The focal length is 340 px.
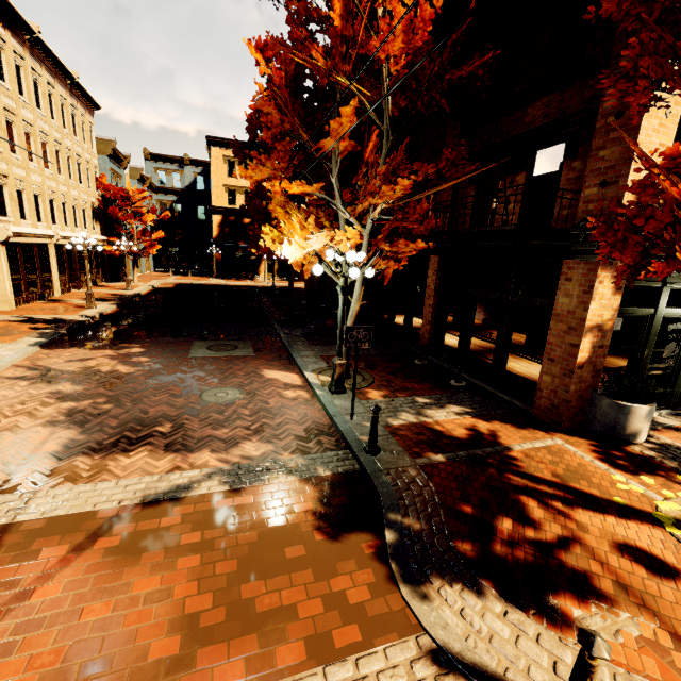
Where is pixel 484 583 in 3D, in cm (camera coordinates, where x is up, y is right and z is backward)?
(-267, 158, -374)

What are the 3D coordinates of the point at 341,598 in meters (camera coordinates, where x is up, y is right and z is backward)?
(-2.66, 0.01, -3.51)

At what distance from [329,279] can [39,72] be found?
19.3m

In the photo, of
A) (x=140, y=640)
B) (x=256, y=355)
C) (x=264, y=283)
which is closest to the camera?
(x=140, y=640)

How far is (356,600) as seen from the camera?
138 inches

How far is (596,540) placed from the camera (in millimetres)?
4344

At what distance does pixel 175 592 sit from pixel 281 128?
9.95 meters

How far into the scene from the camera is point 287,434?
6.64 meters

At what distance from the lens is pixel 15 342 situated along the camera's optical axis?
430 inches

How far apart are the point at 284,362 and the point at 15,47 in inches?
827

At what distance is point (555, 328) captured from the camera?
7273 mm

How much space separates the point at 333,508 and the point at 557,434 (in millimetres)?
5140

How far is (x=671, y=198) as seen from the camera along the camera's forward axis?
3.89 m

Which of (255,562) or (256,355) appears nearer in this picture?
(255,562)

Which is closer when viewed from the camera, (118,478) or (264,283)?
(118,478)

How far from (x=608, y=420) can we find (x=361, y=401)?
4986mm

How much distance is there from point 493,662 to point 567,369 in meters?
5.71

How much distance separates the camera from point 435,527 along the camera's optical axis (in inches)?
175

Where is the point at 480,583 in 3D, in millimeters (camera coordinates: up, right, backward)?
(-2667, 1535, -3734)

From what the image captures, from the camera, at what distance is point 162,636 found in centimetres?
307

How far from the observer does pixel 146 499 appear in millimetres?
4703

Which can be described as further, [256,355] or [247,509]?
[256,355]

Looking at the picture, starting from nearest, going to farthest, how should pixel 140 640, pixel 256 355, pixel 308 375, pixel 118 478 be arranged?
pixel 140 640, pixel 118 478, pixel 308 375, pixel 256 355
